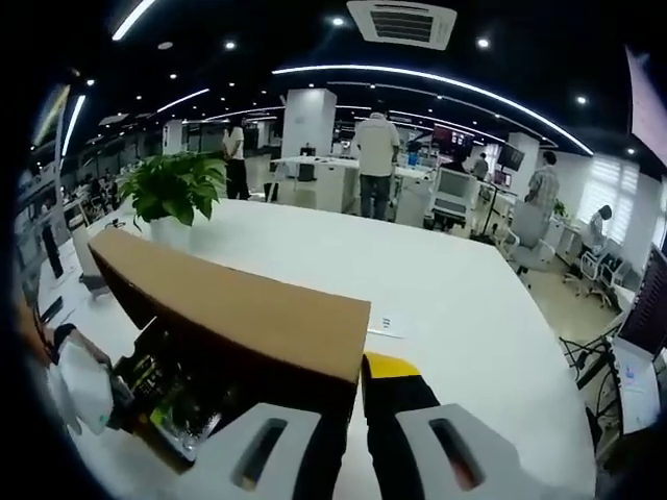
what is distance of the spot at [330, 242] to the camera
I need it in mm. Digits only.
704
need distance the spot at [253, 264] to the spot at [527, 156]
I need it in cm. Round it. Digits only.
607
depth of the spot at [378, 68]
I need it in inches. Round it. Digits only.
108
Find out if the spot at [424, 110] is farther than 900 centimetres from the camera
no
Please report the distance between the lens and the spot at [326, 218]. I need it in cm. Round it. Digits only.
89
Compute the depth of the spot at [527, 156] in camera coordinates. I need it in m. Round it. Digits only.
3.67
